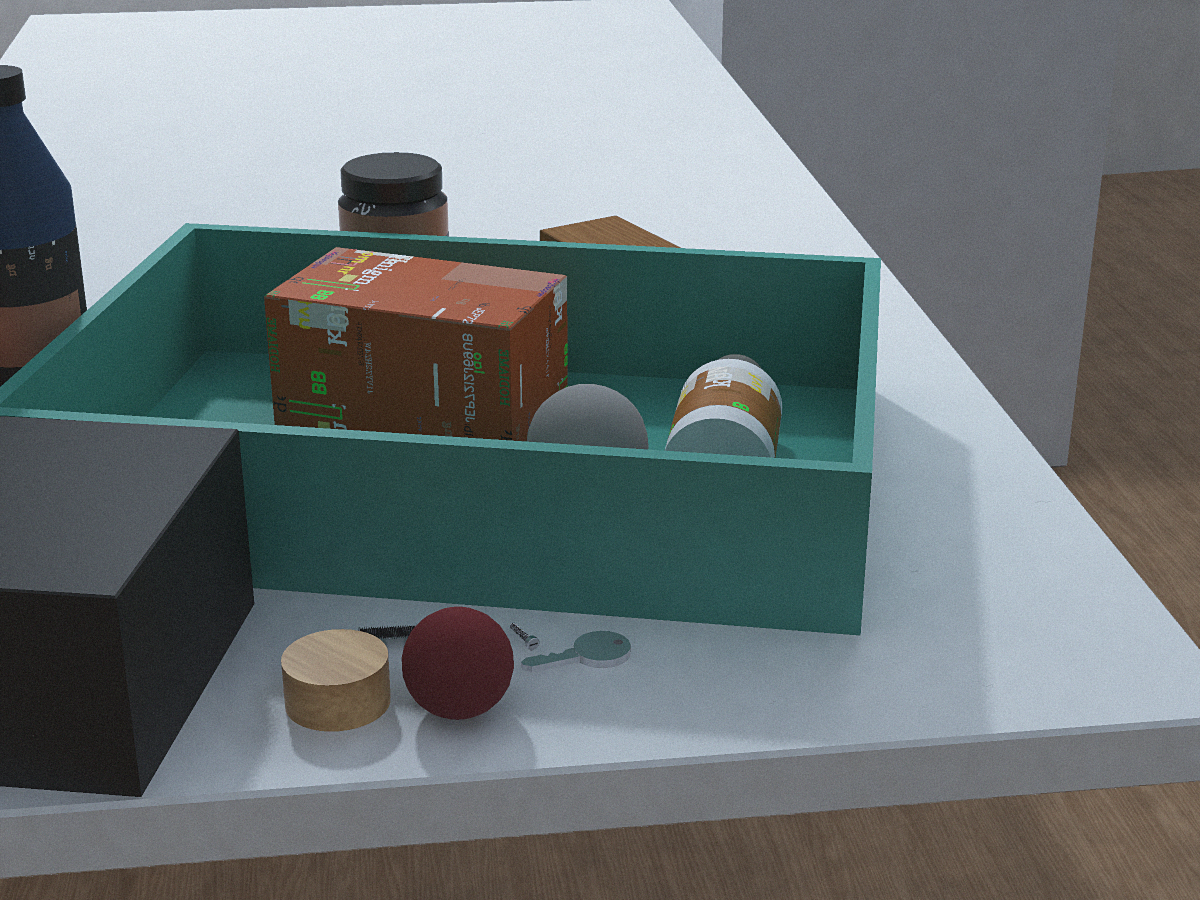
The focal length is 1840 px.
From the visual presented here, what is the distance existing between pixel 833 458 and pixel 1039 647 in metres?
0.185

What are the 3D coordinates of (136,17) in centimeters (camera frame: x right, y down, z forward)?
(-46.4, -43.3, 184.5)

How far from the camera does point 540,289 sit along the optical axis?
918 millimetres

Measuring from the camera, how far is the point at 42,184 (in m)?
0.862

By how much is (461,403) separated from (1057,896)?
3.275ft

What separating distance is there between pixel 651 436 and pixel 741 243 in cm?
31.8

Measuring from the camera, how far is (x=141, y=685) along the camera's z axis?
654 millimetres

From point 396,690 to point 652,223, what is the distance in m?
0.596

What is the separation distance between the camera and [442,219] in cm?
103.2

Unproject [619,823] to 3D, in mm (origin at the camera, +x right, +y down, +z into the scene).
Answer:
(7, 140, 690)

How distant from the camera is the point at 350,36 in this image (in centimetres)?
176.9

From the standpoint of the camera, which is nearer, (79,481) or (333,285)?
(79,481)

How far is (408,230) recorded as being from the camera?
40.03 inches

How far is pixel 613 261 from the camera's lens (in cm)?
97.8

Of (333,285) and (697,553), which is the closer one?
(697,553)

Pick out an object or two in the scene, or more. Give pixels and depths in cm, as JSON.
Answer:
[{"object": "key", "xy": [586, 652], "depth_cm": 74.4}, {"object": "cylinder", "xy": [336, 680], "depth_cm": 69.3}]

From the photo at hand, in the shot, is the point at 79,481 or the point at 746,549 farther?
the point at 746,549

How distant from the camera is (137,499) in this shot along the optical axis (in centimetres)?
69.1
